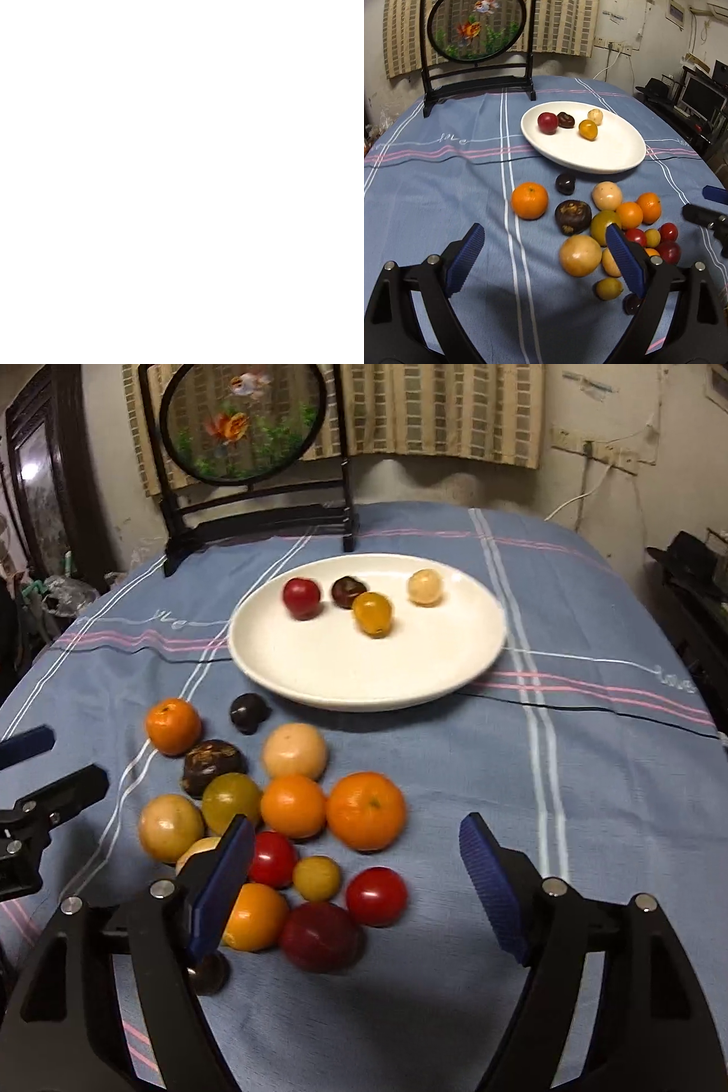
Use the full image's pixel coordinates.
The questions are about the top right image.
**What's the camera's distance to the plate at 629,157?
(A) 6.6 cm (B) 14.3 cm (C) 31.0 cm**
(C)

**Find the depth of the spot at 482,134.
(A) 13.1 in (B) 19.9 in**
(A)

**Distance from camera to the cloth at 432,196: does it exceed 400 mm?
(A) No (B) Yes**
(A)

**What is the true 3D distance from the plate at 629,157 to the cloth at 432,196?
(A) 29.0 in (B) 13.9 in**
(B)

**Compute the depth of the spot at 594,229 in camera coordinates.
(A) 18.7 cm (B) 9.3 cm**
(A)

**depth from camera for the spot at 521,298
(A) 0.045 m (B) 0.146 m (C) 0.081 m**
(B)

